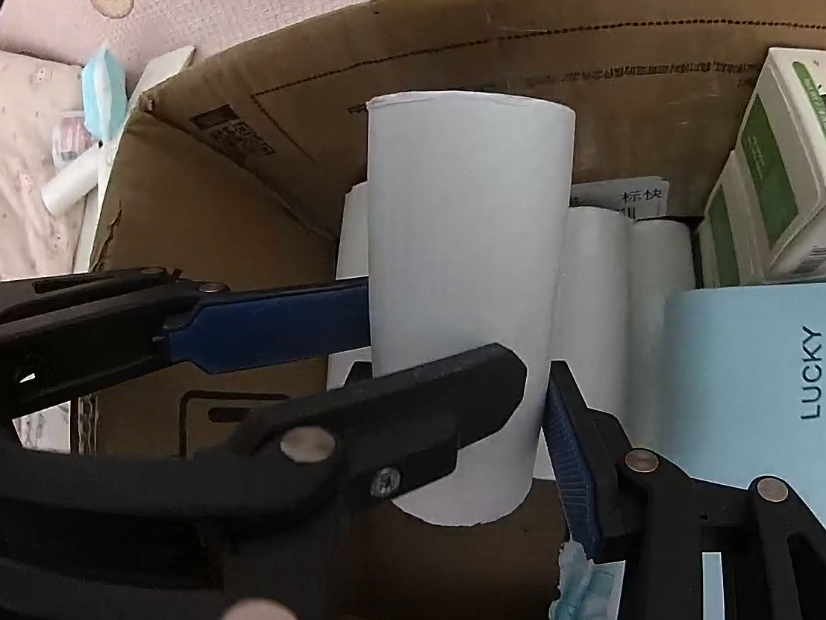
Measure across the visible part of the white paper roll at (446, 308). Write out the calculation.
Physical size ≈ 4.2 cm
Endpoints: (370, 307), (552, 310)
Size in pixels = √((552 − 370)² + (310 − 307)²) = 182 px
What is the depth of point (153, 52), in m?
0.390
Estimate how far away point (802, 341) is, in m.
0.096
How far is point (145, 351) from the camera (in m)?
0.089
